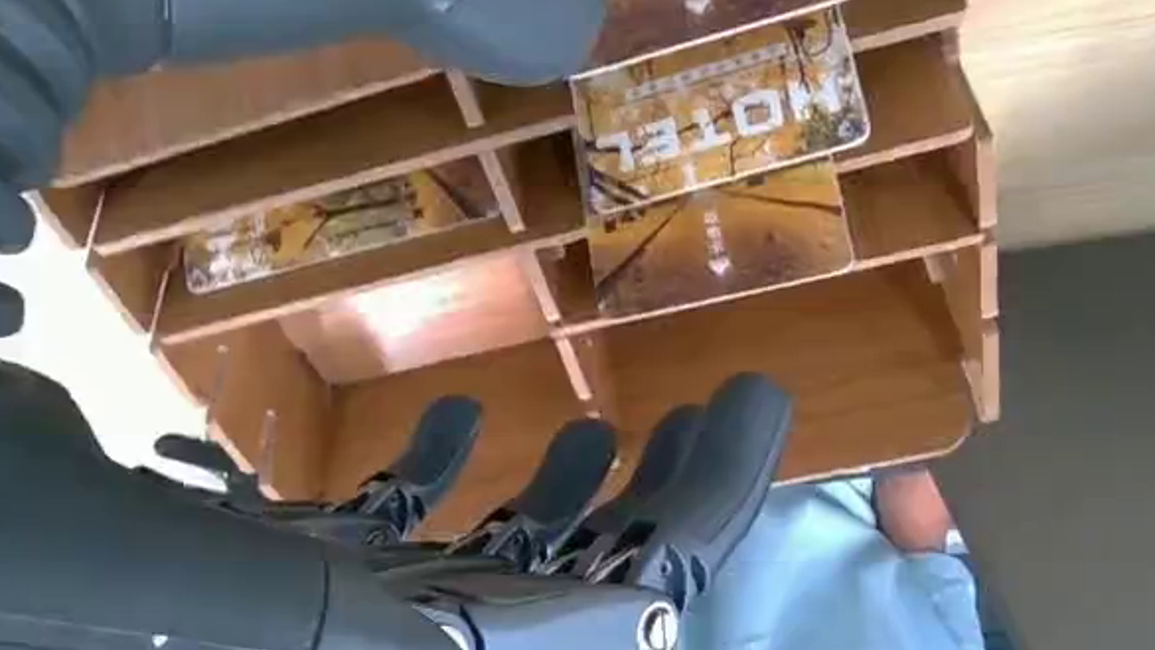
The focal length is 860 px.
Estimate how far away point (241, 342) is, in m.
0.252
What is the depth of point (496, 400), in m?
0.271
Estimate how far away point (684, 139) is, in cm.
17.0
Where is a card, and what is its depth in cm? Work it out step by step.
Pixel: (743, 105)
Edges: (580, 150), (855, 74)
Size in the image = sqrt((855 - 580)**2 + (150 - 74)**2) = 285 px
Physical size ~ 5.6 cm
Depth = focal length * physical size / size in the image = 860 * 5.6 / 285 = 16.9 cm
